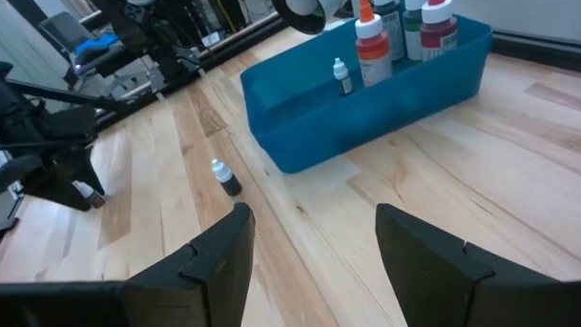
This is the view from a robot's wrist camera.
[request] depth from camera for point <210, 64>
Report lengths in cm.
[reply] 72.5 cm from the camera.
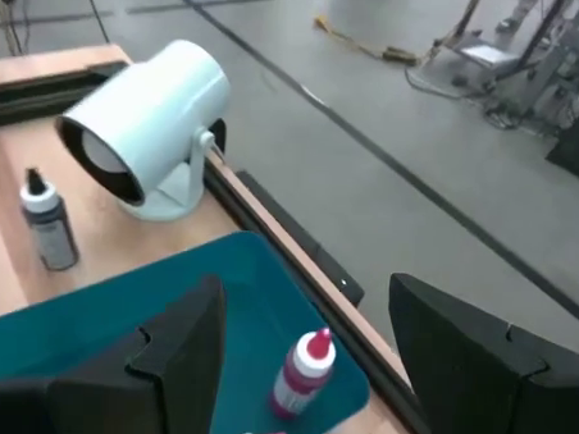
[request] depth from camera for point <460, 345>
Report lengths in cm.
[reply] 7.5 cm from the camera.
